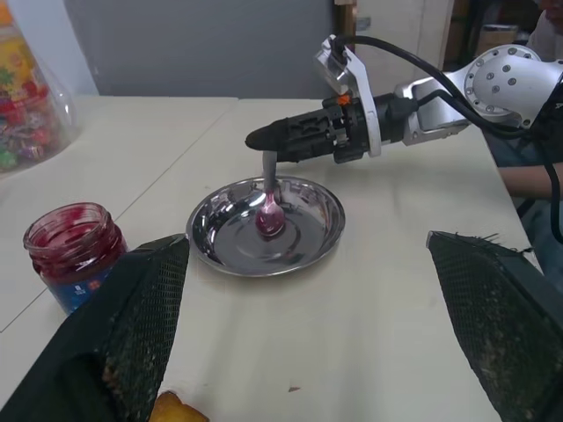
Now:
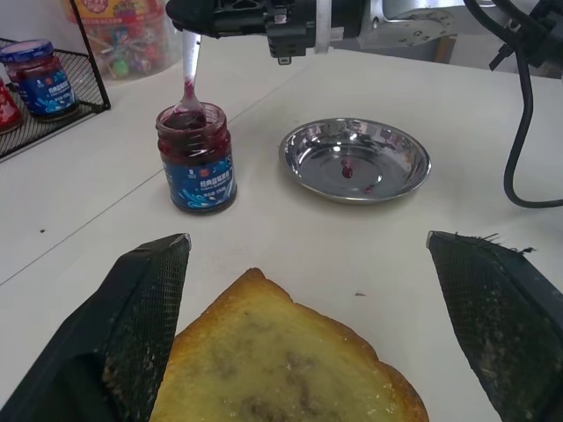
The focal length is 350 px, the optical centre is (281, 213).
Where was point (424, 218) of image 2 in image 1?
[349, 274]
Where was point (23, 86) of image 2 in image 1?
out of view
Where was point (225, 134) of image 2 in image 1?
[114, 233]
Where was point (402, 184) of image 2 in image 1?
[322, 240]
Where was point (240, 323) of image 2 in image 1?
out of view
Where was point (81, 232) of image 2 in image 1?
out of view
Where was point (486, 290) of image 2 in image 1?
on the gripper
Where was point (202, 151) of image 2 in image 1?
[91, 260]
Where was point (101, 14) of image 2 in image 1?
out of view
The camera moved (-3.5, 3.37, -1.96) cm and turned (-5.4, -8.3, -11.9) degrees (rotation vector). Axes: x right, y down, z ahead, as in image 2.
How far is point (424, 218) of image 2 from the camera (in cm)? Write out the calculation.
Same point in image 1: (349, 274)
Lens distortion: small
Without the rotation = (349, 274) rotated by (5.4, 8.3, 11.9) degrees = (391, 261)
Disparity in y = 261 − 218 = 43 px
Pixels from centre = 261 − 213 = 48 px
Depth = (focal length × move down − pixels from centre × move ahead) ÷ disparity = (350 × 3.37 − 48 × (-1.96)) ÷ 43 = (1179.5 − (-94.08)) ÷ 43 = 1273.58 ÷ 43 = 29.6 cm
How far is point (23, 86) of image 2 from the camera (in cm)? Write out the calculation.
Same point in image 1: out of view, so can't triangulate
Estimated depth ≈ 40.5 cm
